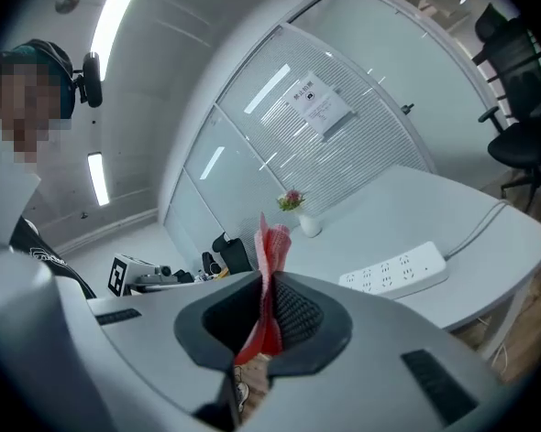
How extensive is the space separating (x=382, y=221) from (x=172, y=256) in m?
4.400

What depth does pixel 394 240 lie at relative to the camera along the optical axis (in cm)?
30.7

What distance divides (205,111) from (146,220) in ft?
12.132

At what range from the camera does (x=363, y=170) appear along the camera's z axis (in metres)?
0.928

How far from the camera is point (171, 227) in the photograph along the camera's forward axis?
10.223 ft

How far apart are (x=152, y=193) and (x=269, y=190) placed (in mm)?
3625

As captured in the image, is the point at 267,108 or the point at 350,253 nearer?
the point at 350,253

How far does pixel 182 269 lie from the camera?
10.950ft

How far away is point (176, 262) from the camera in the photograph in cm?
332.0

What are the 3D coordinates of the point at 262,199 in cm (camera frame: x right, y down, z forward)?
(-8.5, -17.4, 149.0)

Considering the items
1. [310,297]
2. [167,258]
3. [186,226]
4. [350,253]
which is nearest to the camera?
[310,297]

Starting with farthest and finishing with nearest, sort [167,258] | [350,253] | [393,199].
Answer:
[167,258]
[393,199]
[350,253]

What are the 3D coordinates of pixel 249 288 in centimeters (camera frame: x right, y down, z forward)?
(-1.4, 5.0, 8.8)

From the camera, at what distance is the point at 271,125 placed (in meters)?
1.132

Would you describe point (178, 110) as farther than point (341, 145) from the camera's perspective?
Yes

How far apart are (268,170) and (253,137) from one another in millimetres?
375

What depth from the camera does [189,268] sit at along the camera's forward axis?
3444 mm

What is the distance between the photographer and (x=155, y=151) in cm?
231.9

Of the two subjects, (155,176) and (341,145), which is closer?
(341,145)

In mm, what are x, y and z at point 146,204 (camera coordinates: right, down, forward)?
(-3724, -282, 3299)

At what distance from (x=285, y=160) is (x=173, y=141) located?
2112 millimetres

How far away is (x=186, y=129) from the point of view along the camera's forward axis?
1673 mm

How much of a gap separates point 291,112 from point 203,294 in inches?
53.26
